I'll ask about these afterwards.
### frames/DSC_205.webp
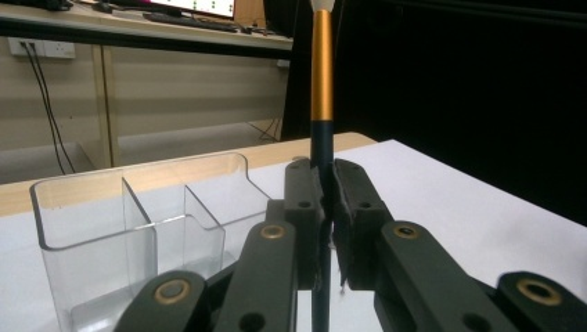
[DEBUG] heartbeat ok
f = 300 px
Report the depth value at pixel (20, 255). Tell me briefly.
It's 233 millimetres away.
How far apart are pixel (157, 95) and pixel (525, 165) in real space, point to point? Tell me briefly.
Roughly 1545 millimetres.
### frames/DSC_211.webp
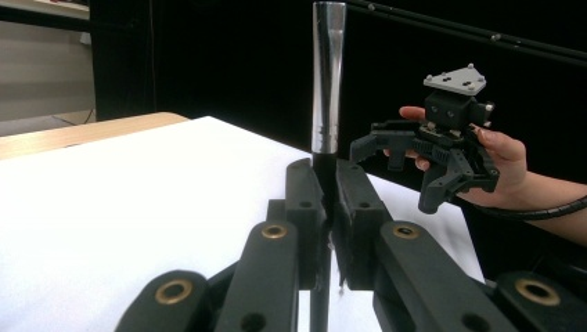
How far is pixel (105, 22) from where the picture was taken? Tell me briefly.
Somewhere near 1131 millimetres.
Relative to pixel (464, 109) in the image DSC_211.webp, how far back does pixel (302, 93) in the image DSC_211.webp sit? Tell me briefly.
944 millimetres behind.
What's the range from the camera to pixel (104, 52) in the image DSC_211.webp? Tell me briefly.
The depth is 1166 millimetres.
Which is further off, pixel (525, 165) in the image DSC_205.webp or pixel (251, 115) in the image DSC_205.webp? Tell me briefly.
That's pixel (251, 115) in the image DSC_205.webp.
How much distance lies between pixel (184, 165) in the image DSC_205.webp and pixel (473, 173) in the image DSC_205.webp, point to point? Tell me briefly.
It comes to 1273 millimetres.
